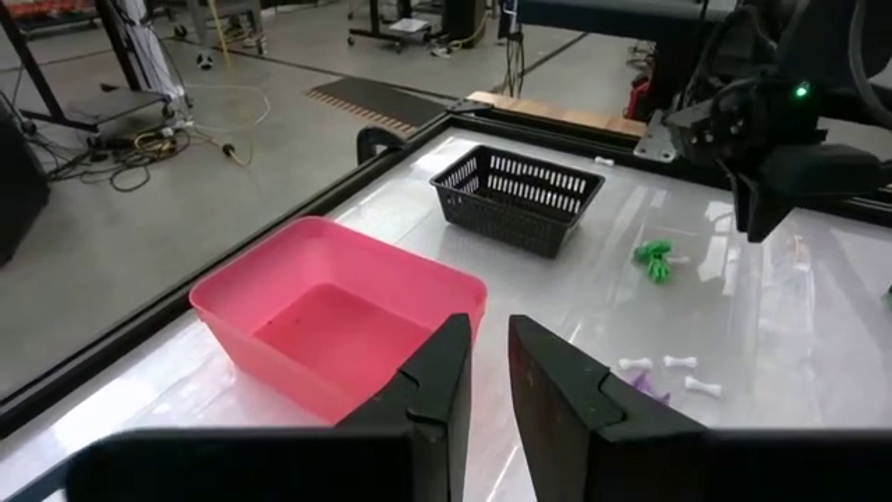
In this photo, the way the white bone seen at [694, 385] must go, left or right, to reach the pink bin seen at [321, 308] is left.
The vertical direction in the picture that takes the white bone seen at [694, 385] to the black bin seen at [506, 211] is up.
To avoid the black bin seen at [506, 211], the gripper should sidestep left.
